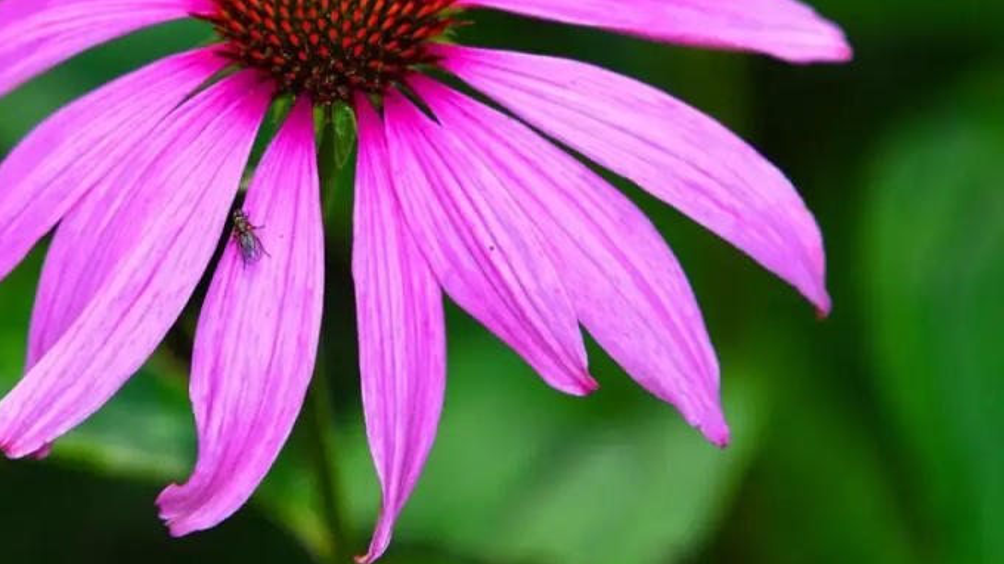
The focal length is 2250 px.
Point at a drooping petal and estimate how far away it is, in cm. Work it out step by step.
Position in the image: (393, 335)
Edges: (362, 96), (384, 548)
Span in pixels = √((384 - 362)² + (548 - 96)²) = 453 px
Actual span ≈ 4.5 cm
Distance from the camera = focal length × actual span / span in pixels = 2250 × 4.5 / 453 = 22.4 cm
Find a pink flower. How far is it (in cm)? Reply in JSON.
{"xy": [412, 174], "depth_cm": 23.5}
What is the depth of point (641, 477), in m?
0.326
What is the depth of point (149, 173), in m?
0.237
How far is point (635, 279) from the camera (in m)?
0.222
